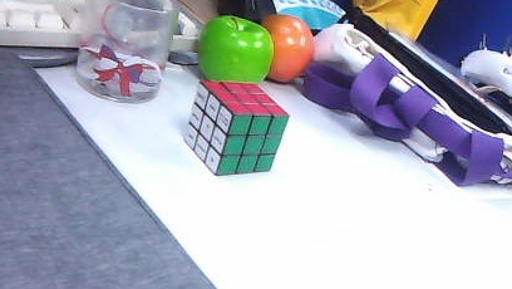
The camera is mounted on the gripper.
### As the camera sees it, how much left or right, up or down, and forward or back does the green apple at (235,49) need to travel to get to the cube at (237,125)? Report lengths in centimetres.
right: 2.2, down: 8.7 and back: 13.9

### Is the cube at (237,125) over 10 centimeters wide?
no

